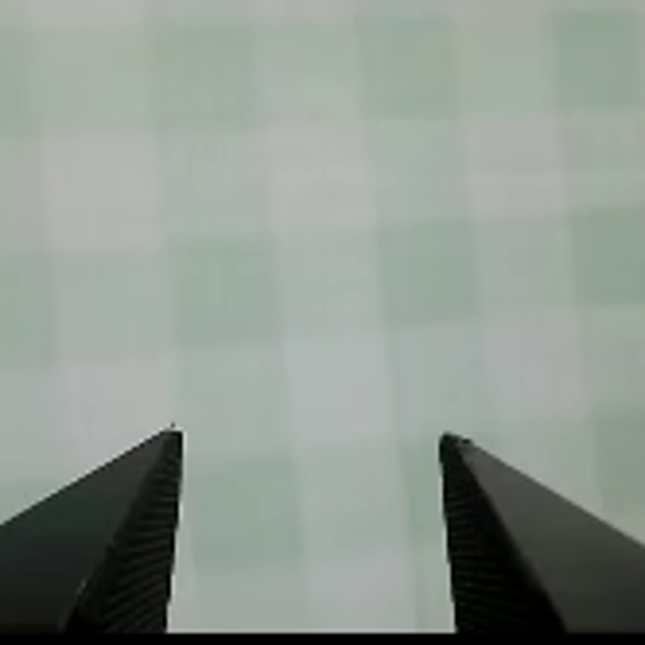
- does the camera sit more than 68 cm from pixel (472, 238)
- nope
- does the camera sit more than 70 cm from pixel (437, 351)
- nope
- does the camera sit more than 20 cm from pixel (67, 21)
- yep
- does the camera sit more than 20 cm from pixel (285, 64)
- yep
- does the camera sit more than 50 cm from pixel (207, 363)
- nope
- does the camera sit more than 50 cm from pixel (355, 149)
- nope
